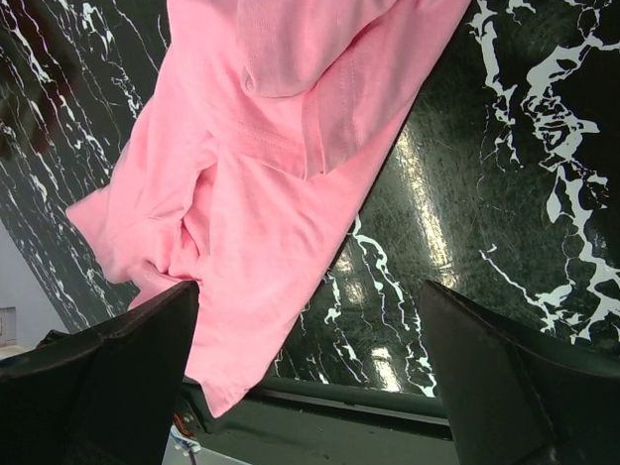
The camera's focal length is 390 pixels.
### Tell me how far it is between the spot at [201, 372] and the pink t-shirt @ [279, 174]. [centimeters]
31.8

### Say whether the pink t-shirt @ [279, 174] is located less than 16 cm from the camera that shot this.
no

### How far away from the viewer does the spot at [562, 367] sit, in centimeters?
6.6

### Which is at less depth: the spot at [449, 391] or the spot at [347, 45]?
spot at [449, 391]

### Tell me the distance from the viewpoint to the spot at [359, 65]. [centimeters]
19.9

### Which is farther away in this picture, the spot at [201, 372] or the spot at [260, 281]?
spot at [201, 372]

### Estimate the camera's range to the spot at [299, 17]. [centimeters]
18.1

